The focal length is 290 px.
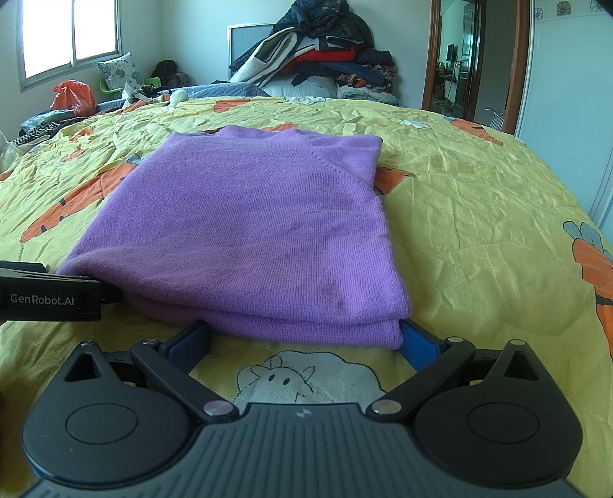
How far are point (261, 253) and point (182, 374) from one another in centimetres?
10.9

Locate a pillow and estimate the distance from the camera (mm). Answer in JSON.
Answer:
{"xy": [120, 71], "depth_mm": 1749}

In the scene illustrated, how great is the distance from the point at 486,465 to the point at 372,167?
24.9 cm

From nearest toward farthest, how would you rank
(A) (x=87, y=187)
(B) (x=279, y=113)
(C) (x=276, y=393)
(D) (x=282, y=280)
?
(C) (x=276, y=393) < (D) (x=282, y=280) < (A) (x=87, y=187) < (B) (x=279, y=113)

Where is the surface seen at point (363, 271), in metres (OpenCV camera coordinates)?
(0.031, 0.007, 0.147)

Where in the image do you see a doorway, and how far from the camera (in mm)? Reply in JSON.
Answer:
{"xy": [459, 58], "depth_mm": 3059}

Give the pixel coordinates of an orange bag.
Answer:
[74,98]

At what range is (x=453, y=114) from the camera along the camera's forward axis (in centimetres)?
338.6

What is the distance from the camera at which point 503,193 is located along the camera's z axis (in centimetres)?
26.7

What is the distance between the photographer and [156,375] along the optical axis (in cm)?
6.6

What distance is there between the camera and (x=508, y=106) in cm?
96.7

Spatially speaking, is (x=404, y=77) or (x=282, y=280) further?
(x=404, y=77)

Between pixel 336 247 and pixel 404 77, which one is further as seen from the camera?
pixel 404 77

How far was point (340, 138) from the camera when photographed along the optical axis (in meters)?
0.303

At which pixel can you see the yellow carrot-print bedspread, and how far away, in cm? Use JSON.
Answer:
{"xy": [479, 215], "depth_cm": 23.2}

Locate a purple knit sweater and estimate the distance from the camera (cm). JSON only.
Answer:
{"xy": [252, 230], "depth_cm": 19.1}

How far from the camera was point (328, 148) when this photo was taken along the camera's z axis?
0.898 feet

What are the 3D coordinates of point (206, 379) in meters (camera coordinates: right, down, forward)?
(-0.047, 0.060, 0.125)

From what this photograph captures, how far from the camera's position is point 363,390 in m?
0.121

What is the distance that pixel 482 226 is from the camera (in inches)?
8.60

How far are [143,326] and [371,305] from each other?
127mm

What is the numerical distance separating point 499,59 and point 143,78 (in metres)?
4.248
